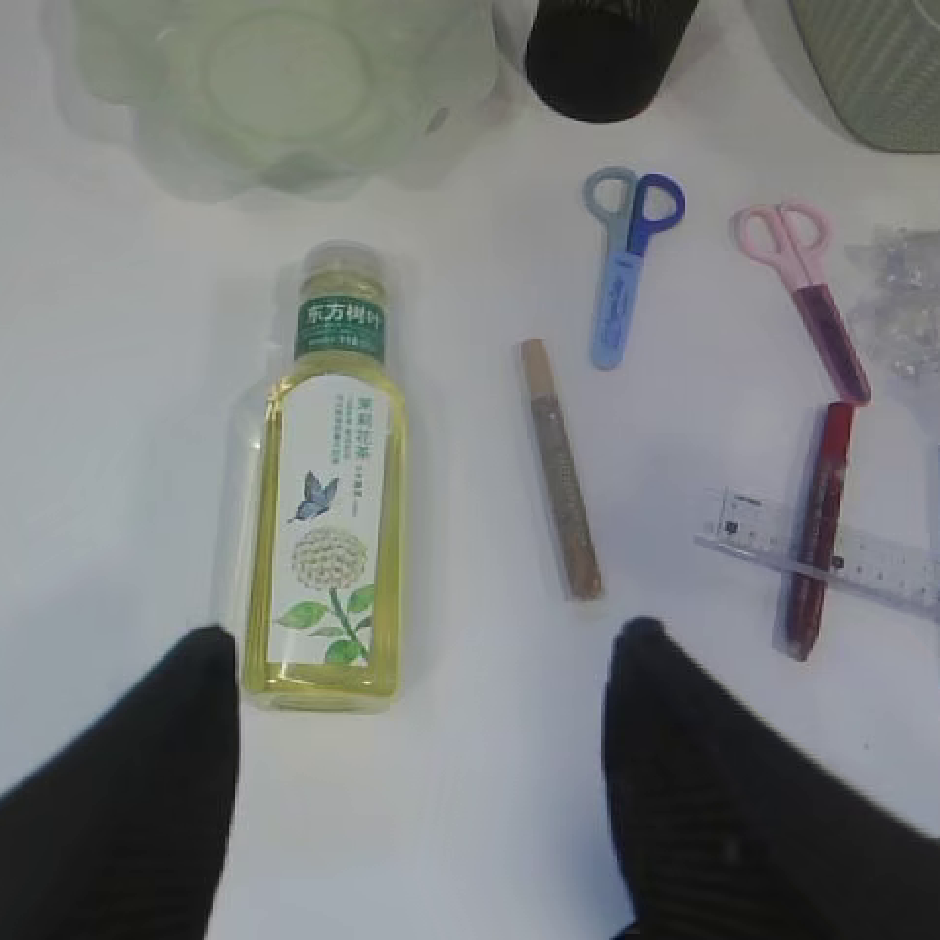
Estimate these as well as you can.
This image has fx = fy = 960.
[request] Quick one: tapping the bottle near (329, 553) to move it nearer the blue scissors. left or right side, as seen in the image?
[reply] left
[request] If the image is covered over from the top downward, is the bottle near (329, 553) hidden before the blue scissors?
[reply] no
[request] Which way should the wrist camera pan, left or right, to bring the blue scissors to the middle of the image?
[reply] right
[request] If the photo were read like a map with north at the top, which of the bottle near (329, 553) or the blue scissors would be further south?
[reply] the bottle
